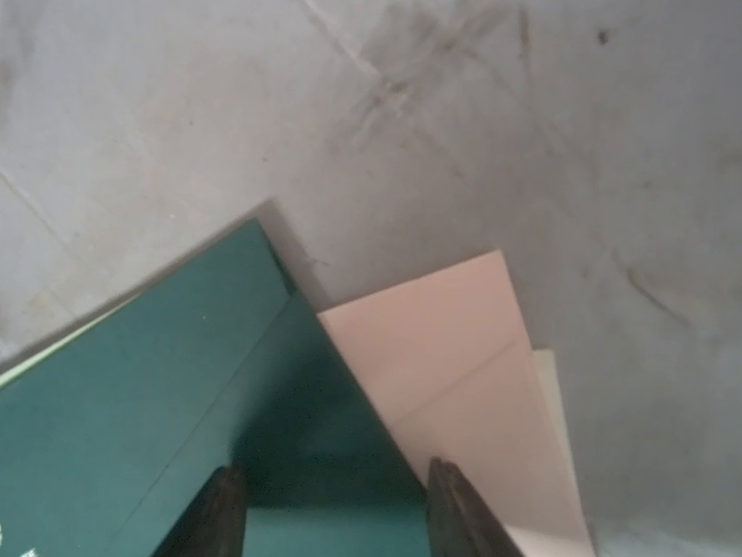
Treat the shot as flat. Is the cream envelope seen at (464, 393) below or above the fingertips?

Above.

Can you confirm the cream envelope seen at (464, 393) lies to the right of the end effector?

Yes.

